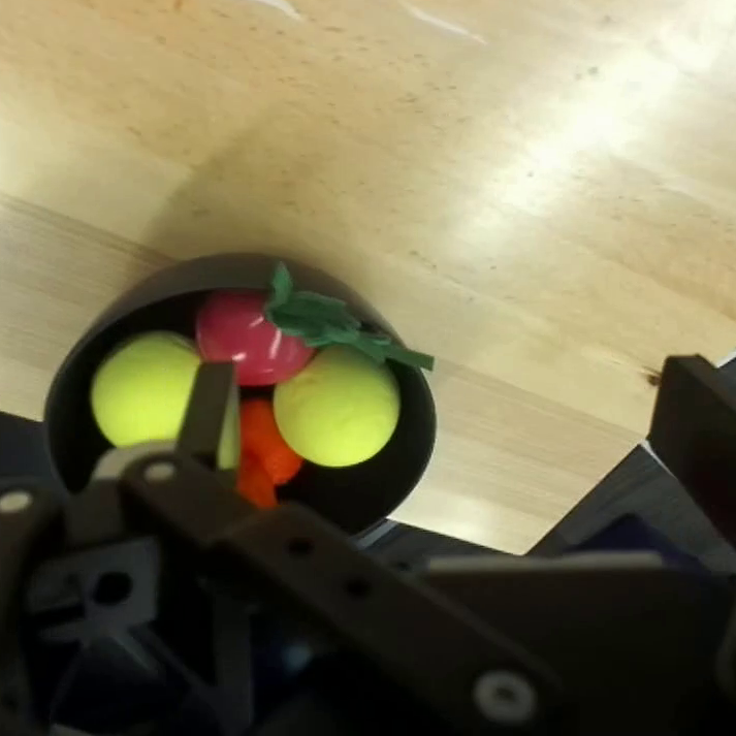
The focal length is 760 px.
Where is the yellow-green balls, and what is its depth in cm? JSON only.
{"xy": [337, 411], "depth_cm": 36.3}
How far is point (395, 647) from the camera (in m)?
0.075
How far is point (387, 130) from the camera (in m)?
0.326
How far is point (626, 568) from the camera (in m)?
0.095
